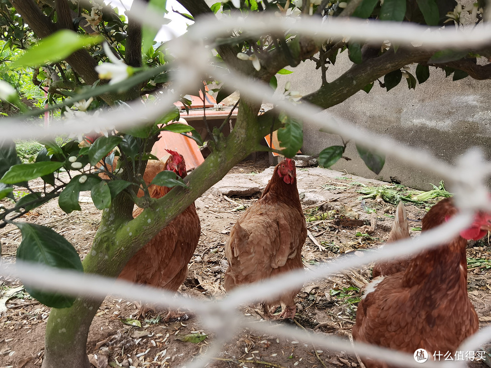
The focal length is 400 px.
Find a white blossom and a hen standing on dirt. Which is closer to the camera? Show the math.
White blossom: pixel (113, 68), depth: about 34.1 cm
Hen standing on dirt: pixel (167, 241), depth: about 98.9 cm
Compare the depths: 34.1 < 98.9
Closer to the camera: white blossom
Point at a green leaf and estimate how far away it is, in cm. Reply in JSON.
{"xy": [55, 48], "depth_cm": 29.6}
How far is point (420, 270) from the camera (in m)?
0.71
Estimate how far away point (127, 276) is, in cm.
94.8
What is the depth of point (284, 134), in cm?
49.2
